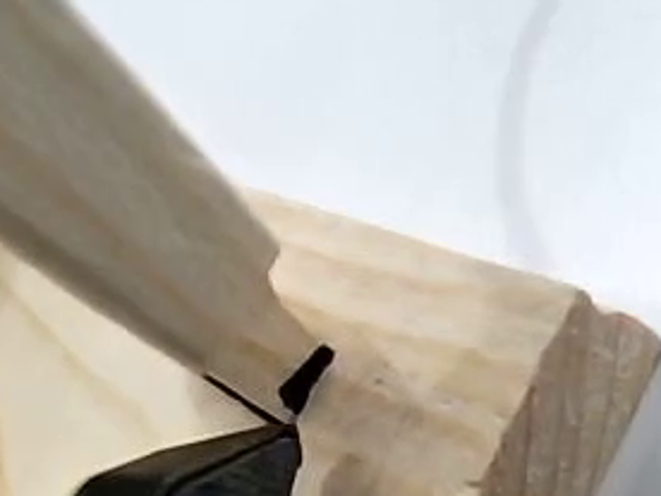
Please report the distance between the lens and pixel (281, 403). Answer: about 0.114 m
Please report the distance between the lens and pixel (10, 111). Answer: about 0.080 m
Please report the distance between the lens and pixel (144, 204). Answer: about 0.090 m
Please report the distance between the lens and pixel (540, 291). Answer: about 0.096 m
Please report the distance between the lens and pixel (44, 104). Answer: about 0.082 m
Please report the distance between the lens and pixel (336, 339). Answer: about 0.119 m
From where this photo was taken, how far away is pixel (164, 439)? Answer: about 0.137 m
